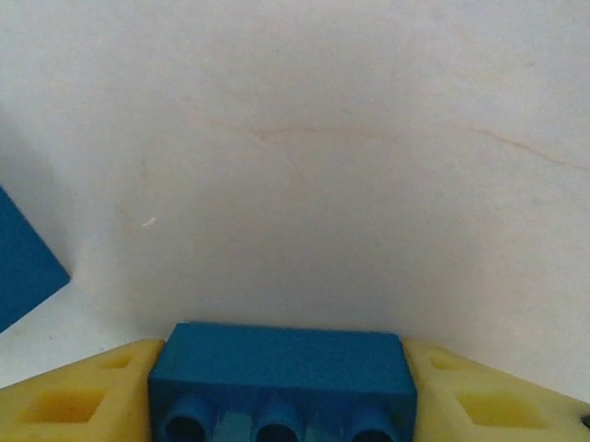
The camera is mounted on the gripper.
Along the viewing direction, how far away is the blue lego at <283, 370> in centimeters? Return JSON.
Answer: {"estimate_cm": 8.2}
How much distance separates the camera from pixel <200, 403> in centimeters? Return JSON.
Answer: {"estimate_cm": 7.8}
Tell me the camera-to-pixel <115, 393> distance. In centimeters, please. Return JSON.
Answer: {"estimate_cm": 6.9}
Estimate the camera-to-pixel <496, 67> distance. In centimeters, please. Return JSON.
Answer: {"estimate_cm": 7.9}
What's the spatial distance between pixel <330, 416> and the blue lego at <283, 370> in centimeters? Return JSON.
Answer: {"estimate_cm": 1.1}
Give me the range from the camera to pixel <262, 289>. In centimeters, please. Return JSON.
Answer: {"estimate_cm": 9.5}
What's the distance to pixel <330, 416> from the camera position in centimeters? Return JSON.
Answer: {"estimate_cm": 7.9}
